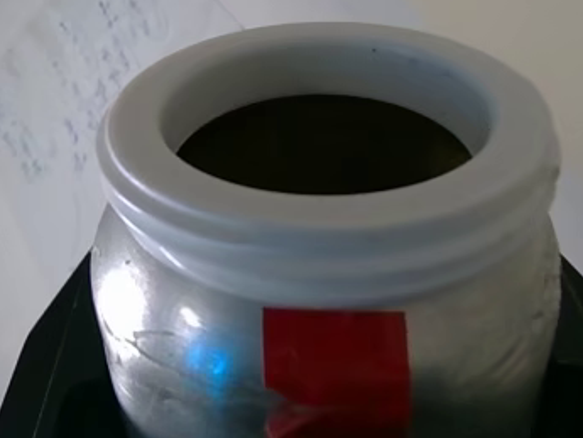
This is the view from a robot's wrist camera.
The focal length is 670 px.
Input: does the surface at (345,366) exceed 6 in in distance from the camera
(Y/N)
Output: N
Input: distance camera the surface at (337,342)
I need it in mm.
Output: Roughly 69 mm.
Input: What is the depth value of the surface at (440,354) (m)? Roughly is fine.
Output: 0.07 m, roughly.
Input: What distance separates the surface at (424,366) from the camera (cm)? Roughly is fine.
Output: Looks like 7 cm.
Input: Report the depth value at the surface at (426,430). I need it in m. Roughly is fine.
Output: I'd say 0.07 m.
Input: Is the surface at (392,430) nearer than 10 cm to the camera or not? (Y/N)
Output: Y
